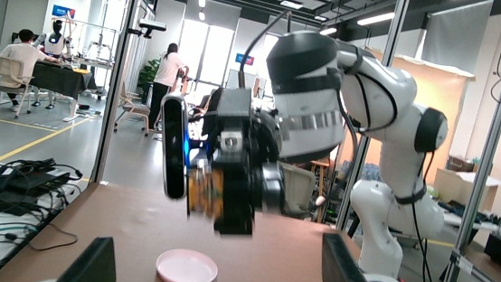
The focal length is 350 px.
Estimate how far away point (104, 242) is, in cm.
14.0
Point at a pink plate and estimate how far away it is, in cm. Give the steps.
Location: (186, 269)
Endpoints: (155, 263), (216, 275)
Size in pixels = √((216 − 155)² + (275 − 263)²) = 62 px
True size ≈ 18.2 cm
Depth = focal length × true size / size in pixels = 350 × 18.2 / 62 = 102.7 cm
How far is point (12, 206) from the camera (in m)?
1.14
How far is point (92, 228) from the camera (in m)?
1.18
